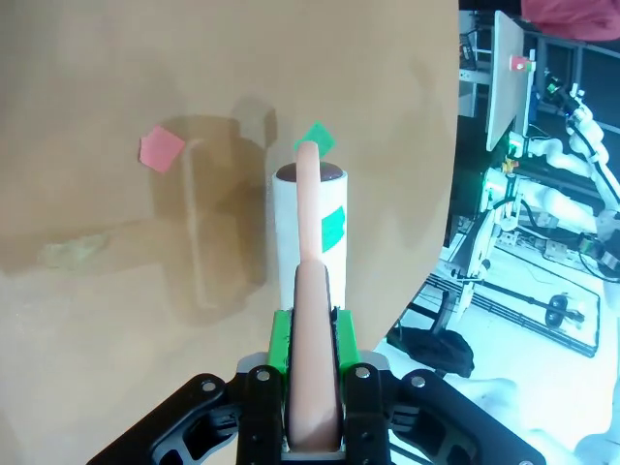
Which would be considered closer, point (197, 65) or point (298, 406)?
point (298, 406)

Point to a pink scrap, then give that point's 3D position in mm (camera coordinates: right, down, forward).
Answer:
[160, 147], at (-77, -46, 166)

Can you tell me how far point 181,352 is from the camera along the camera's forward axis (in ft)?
0.711

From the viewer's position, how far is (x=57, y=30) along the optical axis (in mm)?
102

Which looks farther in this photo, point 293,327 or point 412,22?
point 412,22

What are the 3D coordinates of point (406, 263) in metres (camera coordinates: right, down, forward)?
(0.151, 0.039, 0.532)

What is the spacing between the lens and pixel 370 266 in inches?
16.62

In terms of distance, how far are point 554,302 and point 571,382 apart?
89.2 centimetres

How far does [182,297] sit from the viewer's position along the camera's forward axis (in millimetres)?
206

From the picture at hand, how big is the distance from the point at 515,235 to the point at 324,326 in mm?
4645

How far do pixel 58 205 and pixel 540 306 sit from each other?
391.0 centimetres

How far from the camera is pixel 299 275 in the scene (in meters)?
0.162

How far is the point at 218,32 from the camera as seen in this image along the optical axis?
170mm

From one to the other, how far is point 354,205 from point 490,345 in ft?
10.699

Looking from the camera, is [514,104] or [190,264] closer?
[190,264]

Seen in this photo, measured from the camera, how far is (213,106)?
7.30 inches

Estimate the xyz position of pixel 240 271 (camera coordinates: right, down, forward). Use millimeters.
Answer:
(-48, 24, 243)

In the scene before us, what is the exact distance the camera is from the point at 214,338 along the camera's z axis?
239 millimetres
